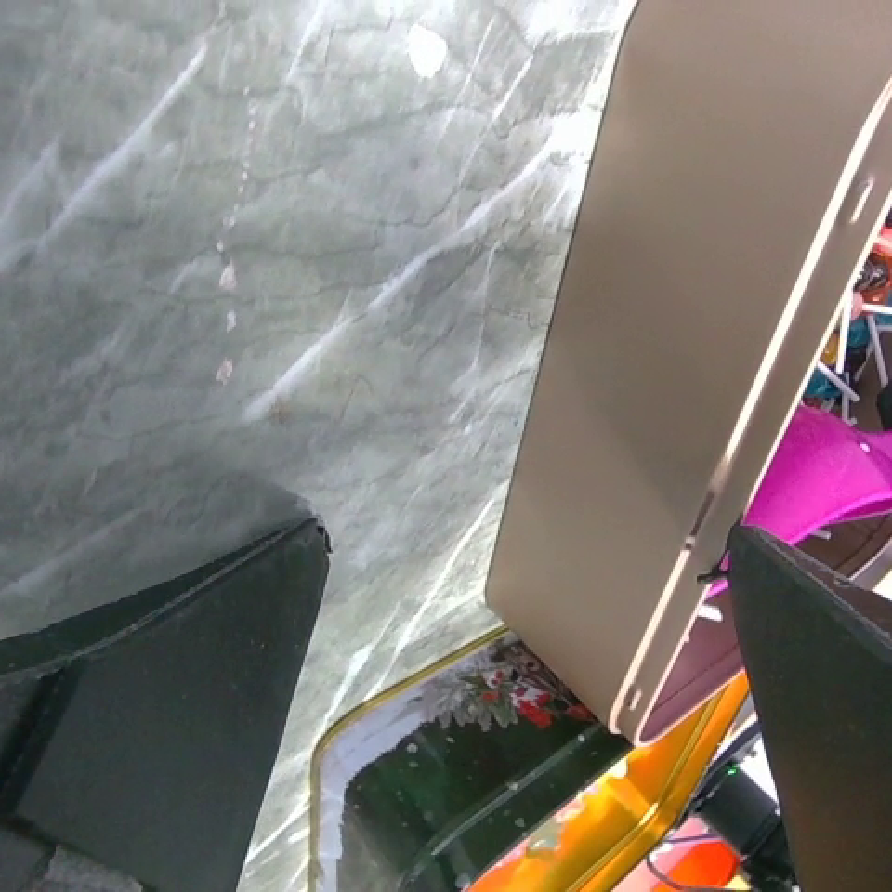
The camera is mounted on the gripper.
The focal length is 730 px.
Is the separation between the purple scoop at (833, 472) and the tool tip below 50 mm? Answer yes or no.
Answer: no
